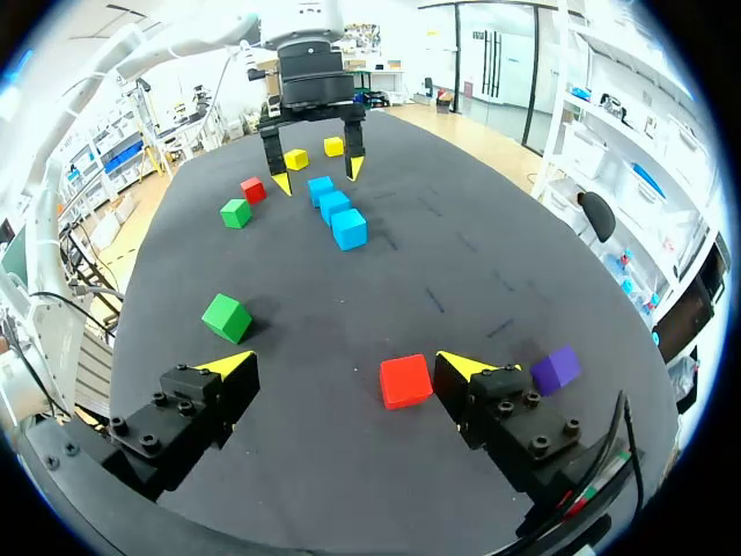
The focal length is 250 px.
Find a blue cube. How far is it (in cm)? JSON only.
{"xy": [349, 225], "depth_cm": 25.1}
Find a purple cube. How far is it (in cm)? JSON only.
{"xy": [557, 361], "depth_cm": 13.5}
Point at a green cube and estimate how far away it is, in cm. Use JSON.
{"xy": [225, 315], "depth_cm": 18.6}
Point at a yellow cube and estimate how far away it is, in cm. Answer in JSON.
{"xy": [296, 159], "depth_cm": 40.1}
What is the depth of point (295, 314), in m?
0.219
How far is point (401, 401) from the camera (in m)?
0.139
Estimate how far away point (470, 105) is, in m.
3.061
